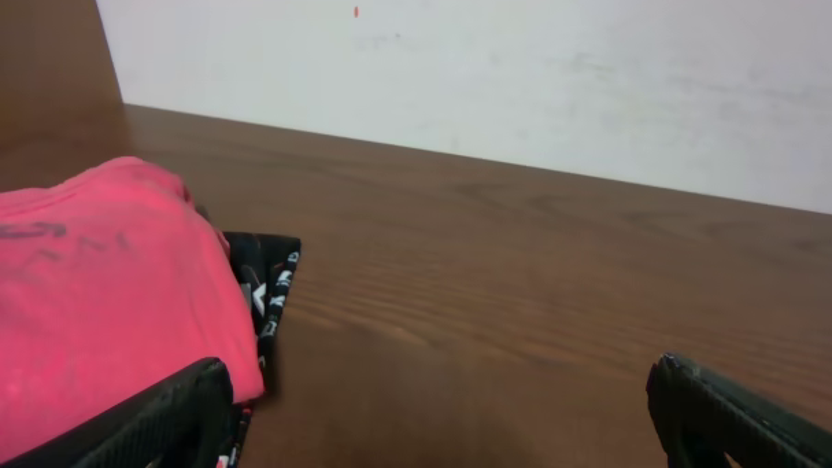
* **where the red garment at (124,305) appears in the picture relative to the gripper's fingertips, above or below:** above
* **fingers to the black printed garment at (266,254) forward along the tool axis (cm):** 24
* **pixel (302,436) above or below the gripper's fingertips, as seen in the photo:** below
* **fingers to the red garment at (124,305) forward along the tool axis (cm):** 11
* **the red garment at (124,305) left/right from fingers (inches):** left 6
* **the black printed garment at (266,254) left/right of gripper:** left
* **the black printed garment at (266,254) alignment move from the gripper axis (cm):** left 14 and down 11
